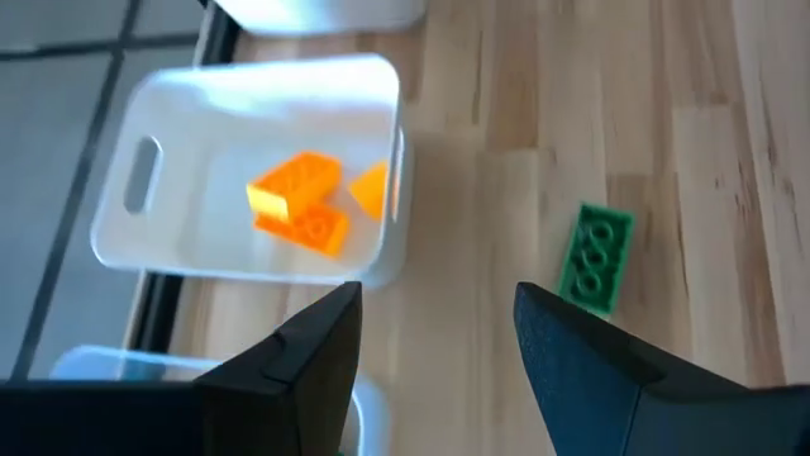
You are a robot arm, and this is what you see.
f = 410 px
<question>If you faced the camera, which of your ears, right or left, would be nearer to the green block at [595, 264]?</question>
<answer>left</answer>
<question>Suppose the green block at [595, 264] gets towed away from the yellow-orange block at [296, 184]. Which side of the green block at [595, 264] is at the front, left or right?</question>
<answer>right</answer>
